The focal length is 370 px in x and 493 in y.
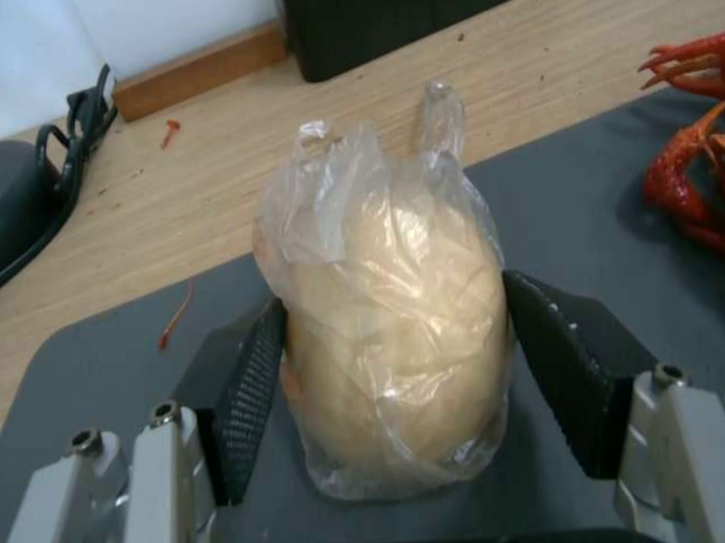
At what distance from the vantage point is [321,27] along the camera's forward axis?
0.242 metres

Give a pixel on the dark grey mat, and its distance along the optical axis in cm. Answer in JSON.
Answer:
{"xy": [591, 202], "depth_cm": 15.1}

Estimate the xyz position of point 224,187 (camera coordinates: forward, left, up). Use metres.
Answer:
(0.226, 0.085, 0.038)

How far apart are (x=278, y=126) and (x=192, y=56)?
107 mm

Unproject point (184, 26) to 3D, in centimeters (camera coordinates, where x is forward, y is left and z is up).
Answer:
(28.9, 14.1, 14.5)

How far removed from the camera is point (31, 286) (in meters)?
0.215

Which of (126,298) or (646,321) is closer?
(646,321)

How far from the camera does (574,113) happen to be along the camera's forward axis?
0.189 m

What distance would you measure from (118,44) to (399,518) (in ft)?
1.075

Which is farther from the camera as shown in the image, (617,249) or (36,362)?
(36,362)

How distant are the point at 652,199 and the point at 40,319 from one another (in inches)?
11.57

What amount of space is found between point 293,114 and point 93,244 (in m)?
0.141

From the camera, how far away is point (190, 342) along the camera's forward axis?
0.160 m

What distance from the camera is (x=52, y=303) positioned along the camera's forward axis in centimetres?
20.2

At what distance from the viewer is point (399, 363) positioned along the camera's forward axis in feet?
0.356

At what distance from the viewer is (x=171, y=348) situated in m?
0.161

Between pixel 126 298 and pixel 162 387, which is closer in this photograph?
pixel 162 387

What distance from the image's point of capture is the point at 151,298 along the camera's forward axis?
7.23 inches
